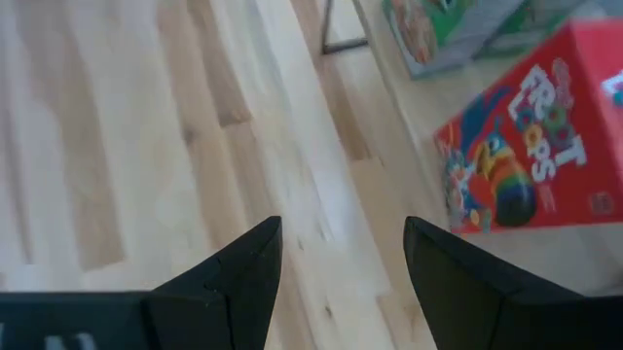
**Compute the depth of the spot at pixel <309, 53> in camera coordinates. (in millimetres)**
I'd estimate 404mm.

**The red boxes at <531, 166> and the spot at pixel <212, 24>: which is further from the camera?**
The spot at pixel <212, 24> sits farther back.

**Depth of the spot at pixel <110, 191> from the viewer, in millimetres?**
Close to 351mm.

